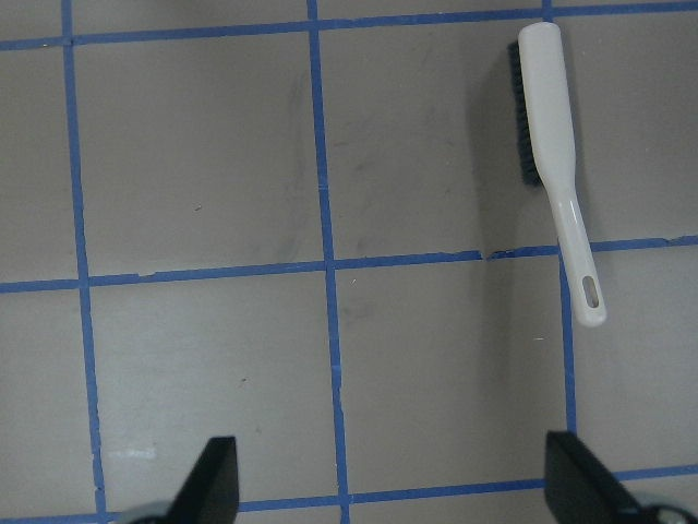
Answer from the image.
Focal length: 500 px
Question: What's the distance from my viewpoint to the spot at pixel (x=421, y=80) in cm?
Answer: That's 50.5 cm.

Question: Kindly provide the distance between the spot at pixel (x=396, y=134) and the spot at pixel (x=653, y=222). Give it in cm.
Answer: About 27.9 cm apart.

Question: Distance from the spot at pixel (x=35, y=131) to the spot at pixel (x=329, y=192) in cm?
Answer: It's about 29.6 cm.

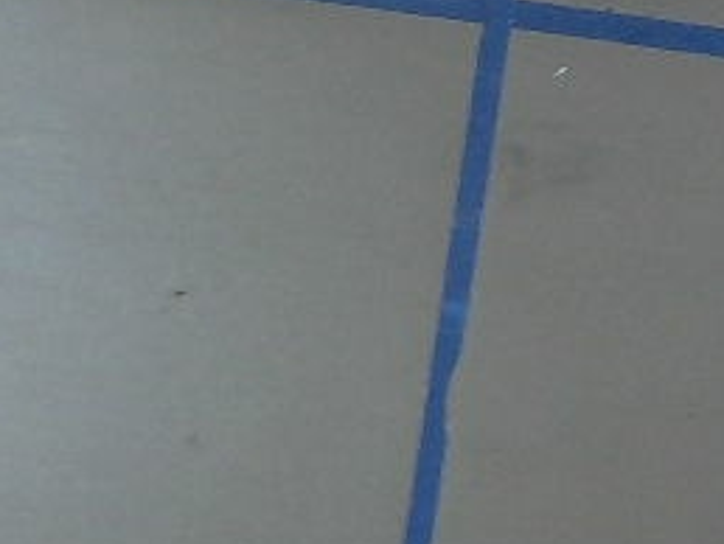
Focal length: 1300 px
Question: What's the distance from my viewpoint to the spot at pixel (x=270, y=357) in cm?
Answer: That's 46.5 cm.

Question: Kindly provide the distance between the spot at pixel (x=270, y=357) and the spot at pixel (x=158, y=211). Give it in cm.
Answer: About 6.3 cm apart.

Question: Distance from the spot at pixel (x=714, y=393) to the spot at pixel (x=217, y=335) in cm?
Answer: It's about 17.5 cm.

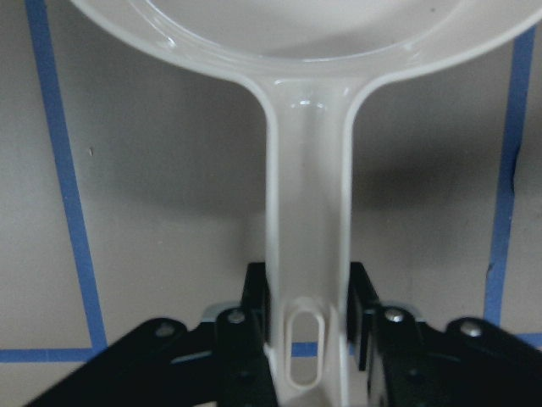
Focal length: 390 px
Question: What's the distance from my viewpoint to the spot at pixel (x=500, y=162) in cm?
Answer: That's 21.2 cm.

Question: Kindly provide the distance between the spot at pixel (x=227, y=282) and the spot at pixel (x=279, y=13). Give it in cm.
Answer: About 14.3 cm apart.

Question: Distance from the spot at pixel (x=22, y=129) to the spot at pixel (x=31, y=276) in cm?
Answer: It's about 8.4 cm.

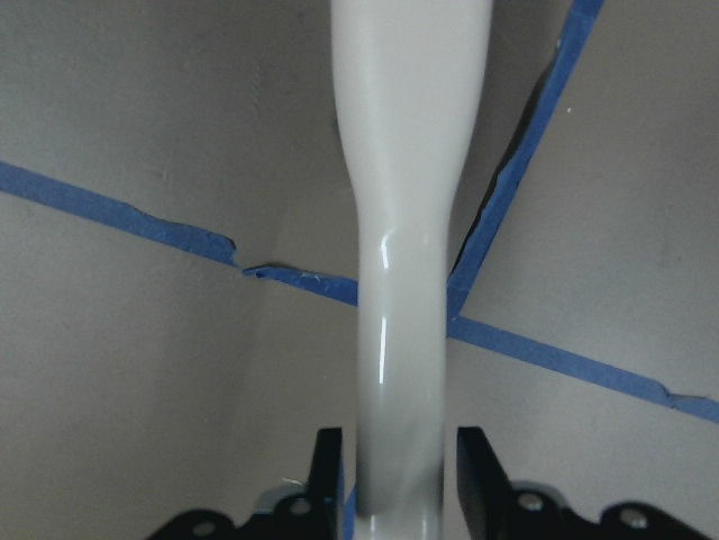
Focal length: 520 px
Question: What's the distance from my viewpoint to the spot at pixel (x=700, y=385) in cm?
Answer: That's 22.6 cm.

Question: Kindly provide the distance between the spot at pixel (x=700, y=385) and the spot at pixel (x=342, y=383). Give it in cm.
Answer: About 15.6 cm apart.

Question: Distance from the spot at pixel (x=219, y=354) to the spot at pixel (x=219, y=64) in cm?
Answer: It's about 10.6 cm.

